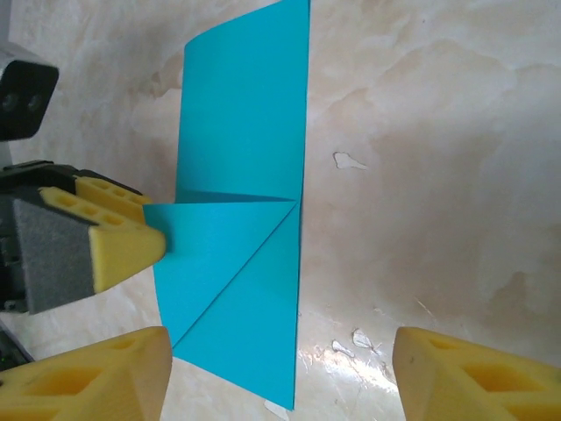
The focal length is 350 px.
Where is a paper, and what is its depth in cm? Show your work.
Position in the image: (226, 275)
Opposite edges: (216, 375), (231, 21)
Apparent size = √((231 − 216)² + (375 − 21)²) = 354 px
Actual size ≈ 20.1 cm
Depth = focal length × actual size / apparent size = 350 × 20.1 / 354 = 19.9 cm
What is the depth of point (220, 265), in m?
0.185
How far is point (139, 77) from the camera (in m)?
0.267
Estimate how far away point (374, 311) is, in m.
0.133
